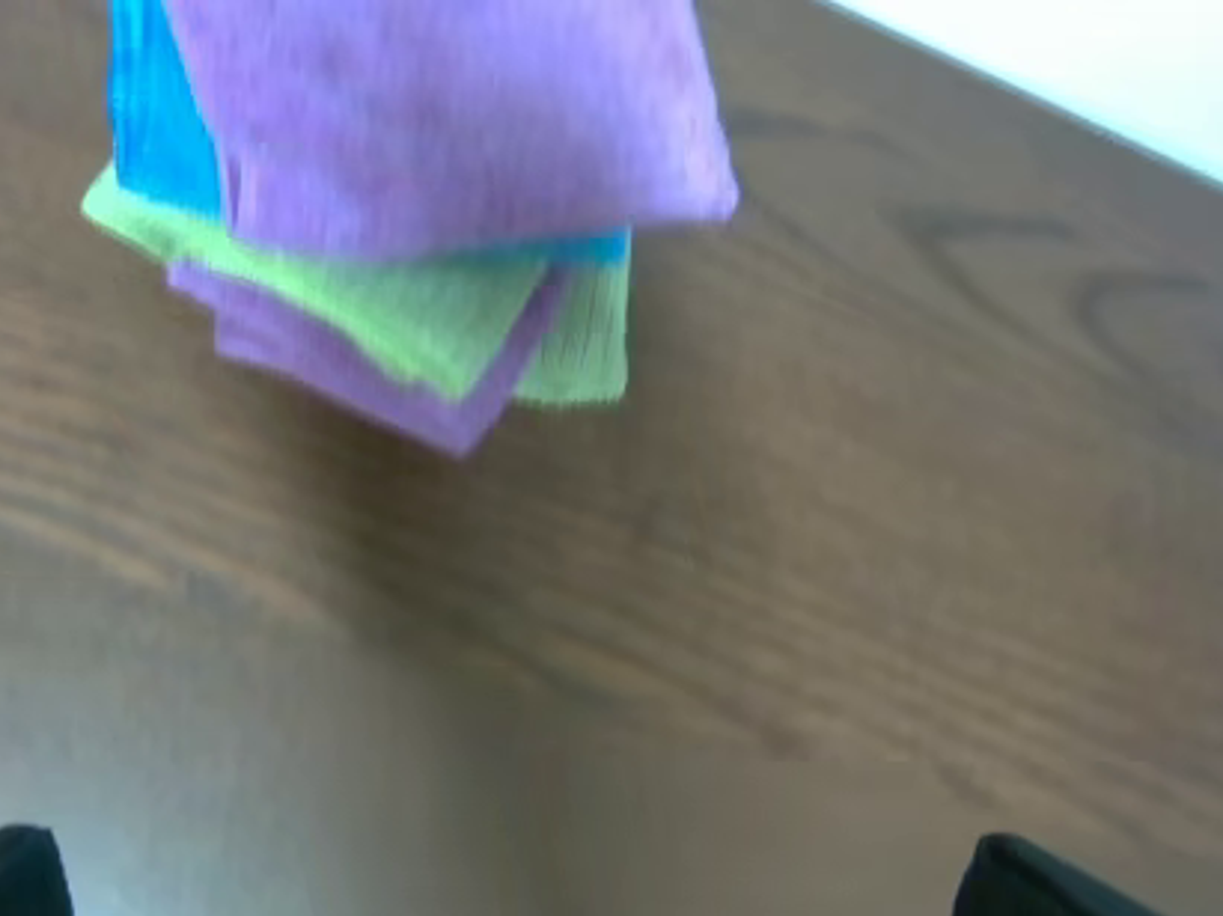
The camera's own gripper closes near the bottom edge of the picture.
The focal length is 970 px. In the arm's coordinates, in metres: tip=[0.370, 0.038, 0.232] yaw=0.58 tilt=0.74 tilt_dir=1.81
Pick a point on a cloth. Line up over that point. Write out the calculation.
Cloth: pixel (438, 129)
Where the gripper would land: (287, 800)
Gap right in the image ≈ 0.018 m
Gap up in the image ≈ 0.171 m
Image right, in the arm's axes = (cos(yaw), sin(yaw)) = (cos(0.58), sin(0.58)) = (0.836, 0.548)
Image up, in the arm's axes = (-sin(yaw), cos(yaw)) = (-0.548, 0.836)
Move = gap right × image right + gap up × image up = 0.018 × (0.836, 0.548) + 0.171 × (-0.548, 0.836) = (-0.079, 0.153) m
New position = tip + move = (0.370, 0.038) + (-0.079, 0.153) = (0.291, 0.191) m
Distance to move = √((-0.079)² + 0.153²) = 0.172 m
Lined up before moving (within 0.02 m)? 0.172 ≥ 0.02, so no
